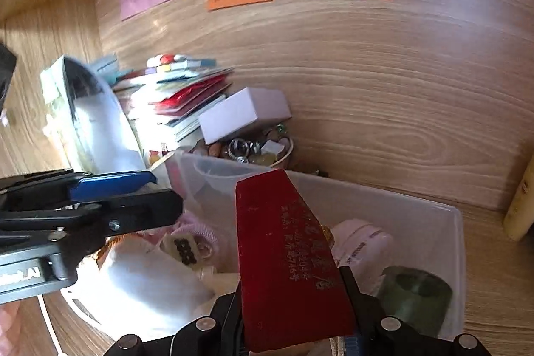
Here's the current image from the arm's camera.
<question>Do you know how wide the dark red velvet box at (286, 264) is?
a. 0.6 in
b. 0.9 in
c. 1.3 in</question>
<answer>c</answer>
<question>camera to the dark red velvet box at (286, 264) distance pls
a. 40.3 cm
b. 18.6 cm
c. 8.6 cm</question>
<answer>c</answer>
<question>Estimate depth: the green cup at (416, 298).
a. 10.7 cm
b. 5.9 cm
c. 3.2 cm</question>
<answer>a</answer>
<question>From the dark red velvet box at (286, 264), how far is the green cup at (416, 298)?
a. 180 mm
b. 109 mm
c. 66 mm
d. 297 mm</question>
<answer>c</answer>
